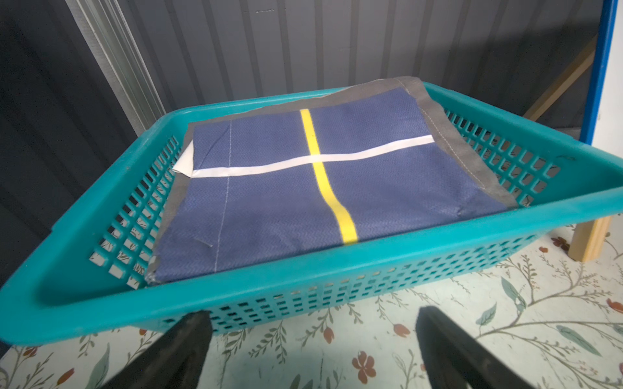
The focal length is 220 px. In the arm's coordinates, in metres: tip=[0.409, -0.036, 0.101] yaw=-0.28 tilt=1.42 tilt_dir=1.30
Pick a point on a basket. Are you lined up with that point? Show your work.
Basket: pixel (336, 266)
Spot straight below the gripper: (321, 384)
Gap right in the image ~ 0.014 m
Gap up in the image ~ 0.017 m
Image right, in the arm's axes = (cos(yaw), sin(yaw)) = (cos(-0.28), sin(-0.28)) = (0.961, -0.276)
Image up, in the arm's axes = (-sin(yaw), cos(yaw)) = (0.276, 0.961)
Move = gap right * image right + gap up * image up = 0.014 * (0.961, -0.276) + 0.017 * (0.276, 0.961) = (0.018, 0.012) m
Target = tip + move = (0.409, -0.036) + (0.018, 0.012) = (0.427, -0.024) m
Distance to move = sqrt(0.018**2 + 0.012**2) = 0.022 m
Lined up (within 0.02 m)? 0.022 >= 0.02, so no
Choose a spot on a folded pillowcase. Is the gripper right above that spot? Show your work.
Folded pillowcase: pixel (303, 175)
Spot straight below the gripper: (321, 384)
Gap right in the image ~ -0.004 m
Gap up in the image ~ 0.102 m
Image right, in the arm's axes = (cos(yaw), sin(yaw)) = (cos(-0.28), sin(-0.28)) = (0.961, -0.276)
Image up, in the arm's axes = (-sin(yaw), cos(yaw)) = (0.276, 0.961)
Move = gap right * image right + gap up * image up = -0.004 * (0.961, -0.276) + 0.102 * (0.276, 0.961) = (0.024, 0.099) m
Target = tip + move = (0.409, -0.036) + (0.024, 0.099) = (0.433, 0.063) m
Distance to move = sqrt(0.024**2 + 0.099**2) = 0.102 m
Lined up (within 0.02 m)? 0.102 >= 0.02, so no
